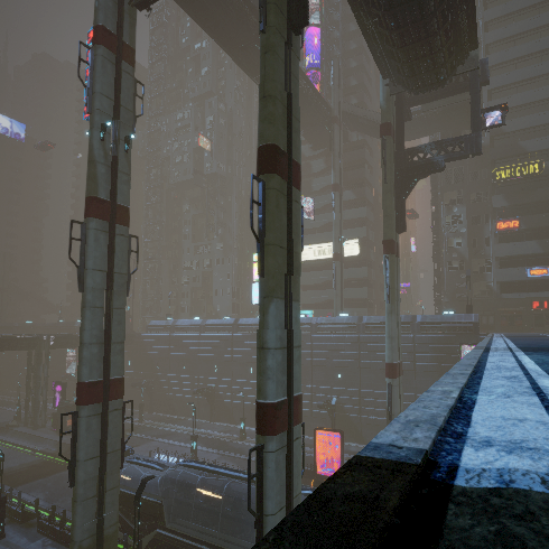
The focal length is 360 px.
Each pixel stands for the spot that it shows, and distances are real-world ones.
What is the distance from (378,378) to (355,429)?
21.0 ft

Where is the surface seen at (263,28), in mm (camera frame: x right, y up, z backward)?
(-308, 8809, -13757)

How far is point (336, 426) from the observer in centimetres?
3925

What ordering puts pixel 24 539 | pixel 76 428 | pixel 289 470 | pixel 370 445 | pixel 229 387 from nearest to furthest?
pixel 370 445, pixel 289 470, pixel 76 428, pixel 24 539, pixel 229 387

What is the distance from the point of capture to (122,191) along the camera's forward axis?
794 inches

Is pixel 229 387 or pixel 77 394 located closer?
pixel 77 394

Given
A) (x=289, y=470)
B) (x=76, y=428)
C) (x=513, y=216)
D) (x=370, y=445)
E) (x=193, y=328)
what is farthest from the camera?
(x=193, y=328)

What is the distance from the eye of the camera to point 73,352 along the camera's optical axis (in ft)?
223

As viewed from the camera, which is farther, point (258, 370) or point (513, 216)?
point (513, 216)

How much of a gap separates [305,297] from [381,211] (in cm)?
1981

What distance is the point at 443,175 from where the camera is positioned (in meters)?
47.3

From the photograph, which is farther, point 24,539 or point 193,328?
point 193,328

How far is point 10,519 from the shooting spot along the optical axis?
24.5 meters

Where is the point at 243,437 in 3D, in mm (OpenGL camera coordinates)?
(-3406, -18673, -39897)

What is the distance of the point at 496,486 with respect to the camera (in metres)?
1.21

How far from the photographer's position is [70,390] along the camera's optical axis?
222 ft

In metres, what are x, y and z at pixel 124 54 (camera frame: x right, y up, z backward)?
(-7.96, 11.78, -21.15)

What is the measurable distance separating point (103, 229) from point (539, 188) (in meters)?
44.8

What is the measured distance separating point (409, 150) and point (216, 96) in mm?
55262

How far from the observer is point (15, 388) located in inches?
3071

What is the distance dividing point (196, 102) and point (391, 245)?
68.1m

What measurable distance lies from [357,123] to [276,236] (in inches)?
1716

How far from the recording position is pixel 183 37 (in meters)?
82.2
